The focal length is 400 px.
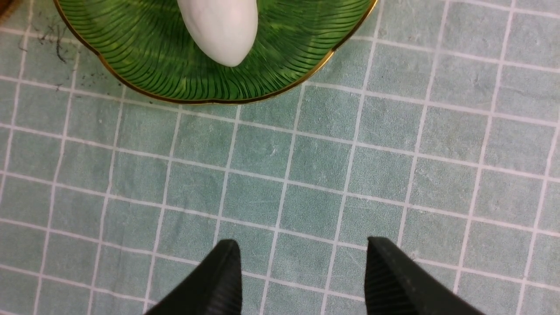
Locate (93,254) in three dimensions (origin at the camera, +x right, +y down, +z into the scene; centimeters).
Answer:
(-16.4, 7.6, 33.6)

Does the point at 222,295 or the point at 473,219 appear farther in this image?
the point at 473,219

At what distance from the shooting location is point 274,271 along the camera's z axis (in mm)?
321

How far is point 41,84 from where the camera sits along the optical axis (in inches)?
13.27

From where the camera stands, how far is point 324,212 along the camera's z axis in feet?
1.04

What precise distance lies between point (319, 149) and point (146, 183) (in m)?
0.15

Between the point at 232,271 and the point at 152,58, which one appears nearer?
the point at 232,271

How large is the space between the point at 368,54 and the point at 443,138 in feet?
0.29

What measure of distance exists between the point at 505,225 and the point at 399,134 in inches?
4.16

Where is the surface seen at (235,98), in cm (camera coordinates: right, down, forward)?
(-4.0, -4.9, 29.4)

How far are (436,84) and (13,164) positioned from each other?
0.36m

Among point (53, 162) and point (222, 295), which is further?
point (53, 162)

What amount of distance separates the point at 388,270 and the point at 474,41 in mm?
268

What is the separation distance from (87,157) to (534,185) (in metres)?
0.36

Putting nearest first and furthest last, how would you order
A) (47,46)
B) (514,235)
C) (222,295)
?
(222,295)
(514,235)
(47,46)

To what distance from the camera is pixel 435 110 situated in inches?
12.06

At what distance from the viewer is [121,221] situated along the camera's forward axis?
33.2 cm

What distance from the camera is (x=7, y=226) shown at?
0.34 metres

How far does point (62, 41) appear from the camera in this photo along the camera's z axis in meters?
0.33

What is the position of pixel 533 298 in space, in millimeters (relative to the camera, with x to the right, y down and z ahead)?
(186, 101, 302)

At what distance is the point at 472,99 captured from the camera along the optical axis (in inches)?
11.94

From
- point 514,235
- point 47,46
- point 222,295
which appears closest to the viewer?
point 222,295

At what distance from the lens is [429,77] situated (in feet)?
1.00
